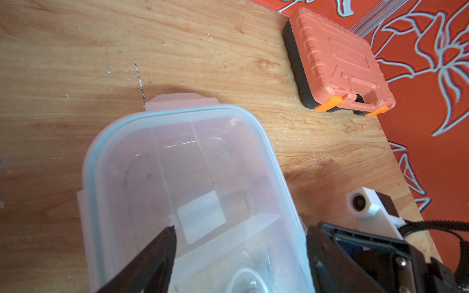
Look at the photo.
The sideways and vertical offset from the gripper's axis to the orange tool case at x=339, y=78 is 18 cm right and 5 cm up.
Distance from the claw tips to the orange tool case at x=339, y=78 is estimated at 31 cm.
